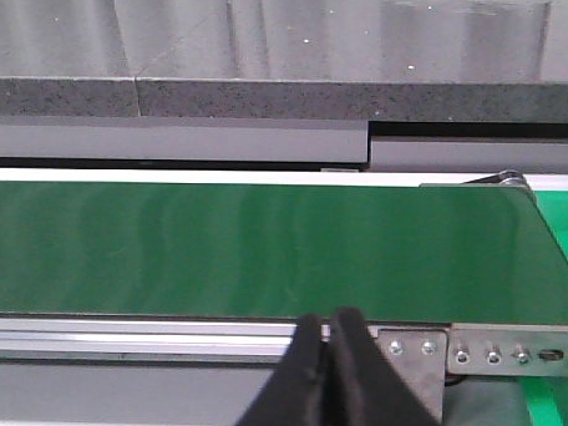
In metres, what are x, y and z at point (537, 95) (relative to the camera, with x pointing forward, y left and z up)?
(0.553, -0.235, 0.109)

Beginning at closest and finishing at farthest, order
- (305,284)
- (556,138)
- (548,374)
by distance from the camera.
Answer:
1. (548,374)
2. (305,284)
3. (556,138)

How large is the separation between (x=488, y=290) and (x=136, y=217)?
22.3cm

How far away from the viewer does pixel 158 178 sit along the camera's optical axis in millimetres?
620

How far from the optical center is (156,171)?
641mm

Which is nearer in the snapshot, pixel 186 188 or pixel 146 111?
pixel 186 188

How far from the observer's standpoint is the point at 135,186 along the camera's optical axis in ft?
1.457

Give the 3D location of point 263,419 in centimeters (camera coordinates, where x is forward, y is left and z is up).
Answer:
(7.9, 0.3, -2.6)

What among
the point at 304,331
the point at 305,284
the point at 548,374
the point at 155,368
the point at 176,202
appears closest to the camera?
the point at 304,331

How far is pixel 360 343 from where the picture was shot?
0.098m

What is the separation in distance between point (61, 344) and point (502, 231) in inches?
10.09

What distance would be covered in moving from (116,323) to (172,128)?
33.7 cm

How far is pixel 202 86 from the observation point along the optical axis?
23.03 inches

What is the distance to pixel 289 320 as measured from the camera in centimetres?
30.7

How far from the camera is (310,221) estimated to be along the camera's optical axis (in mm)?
391

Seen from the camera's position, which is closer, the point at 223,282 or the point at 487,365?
the point at 487,365

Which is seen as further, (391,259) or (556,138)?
(556,138)

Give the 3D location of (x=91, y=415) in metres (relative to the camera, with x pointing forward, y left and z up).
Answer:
(0.355, 0.106, -0.112)

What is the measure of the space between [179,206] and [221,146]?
22.1cm

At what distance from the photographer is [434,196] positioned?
41.4 cm

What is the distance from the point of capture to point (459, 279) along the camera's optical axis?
0.328 metres

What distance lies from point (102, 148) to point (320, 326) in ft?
1.880

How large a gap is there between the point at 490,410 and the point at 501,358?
6.2cm
